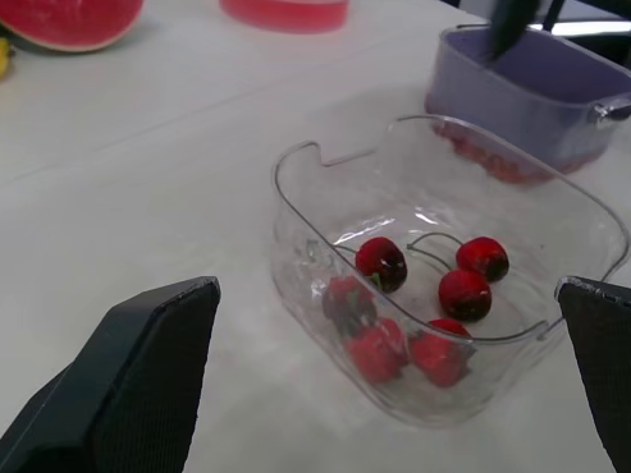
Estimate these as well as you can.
Please identify which of the point at <298, 387> and the point at <583, 312> is nearest the camera.
the point at <583, 312>
Please identify which of the point at <243, 358> and the point at <196, 262> is nearest the camera.
the point at <243, 358>
Please identify which of the point at <284, 321> and the point at <12, 197> is nearest the camera.
the point at <284, 321>
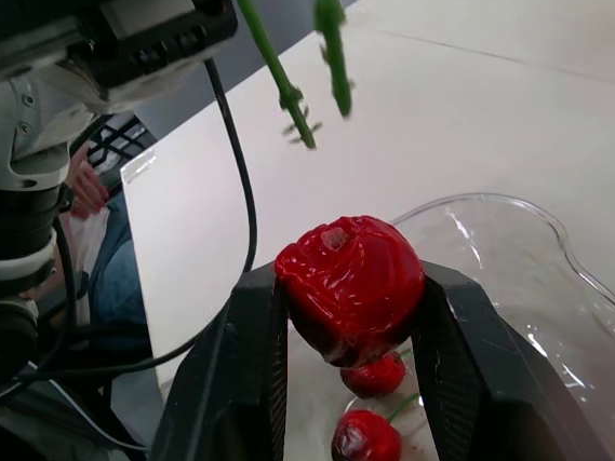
Please identify which of the point at <199, 52> and the point at <0, 190> is nearest the camera.
the point at <199, 52>
Please identify which of the point at <125, 174> and the point at <110, 98> is nearest the camera.
the point at <110, 98>
